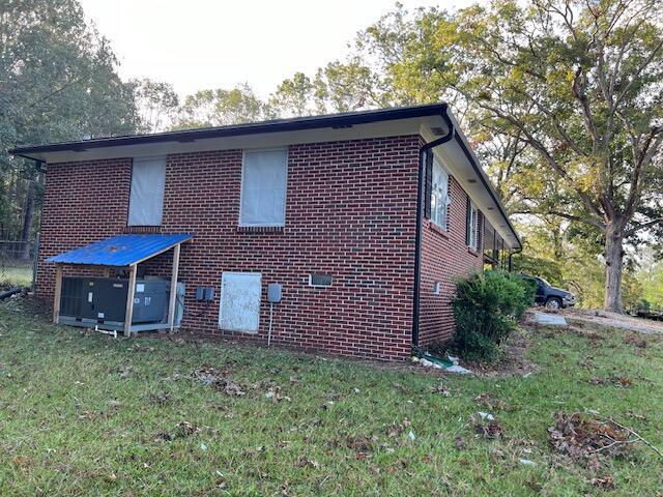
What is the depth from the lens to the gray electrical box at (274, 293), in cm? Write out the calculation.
Edges: (274, 283), (274, 303)
Physical span parallel to the image plane ≈ 34.4 cm
Span in the image = 303 − 283 = 20 px
Focal length ≈ 460 px
Depth = focal length × physical span ÷ span in the image = 460 × 34.4 ÷ 20 = 791.2 cm
